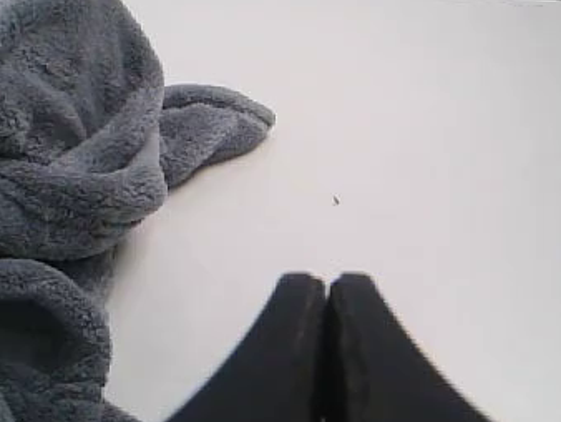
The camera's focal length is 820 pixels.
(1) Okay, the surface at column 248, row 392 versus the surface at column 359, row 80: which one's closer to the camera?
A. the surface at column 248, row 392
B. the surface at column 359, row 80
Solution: A. the surface at column 248, row 392
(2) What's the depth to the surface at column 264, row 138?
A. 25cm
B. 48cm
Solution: B. 48cm
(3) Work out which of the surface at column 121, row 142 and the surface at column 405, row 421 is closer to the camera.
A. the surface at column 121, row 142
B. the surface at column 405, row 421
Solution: B. the surface at column 405, row 421
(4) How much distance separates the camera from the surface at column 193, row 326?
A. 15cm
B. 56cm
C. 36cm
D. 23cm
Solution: C. 36cm
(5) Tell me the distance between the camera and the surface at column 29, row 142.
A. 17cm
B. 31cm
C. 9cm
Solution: B. 31cm
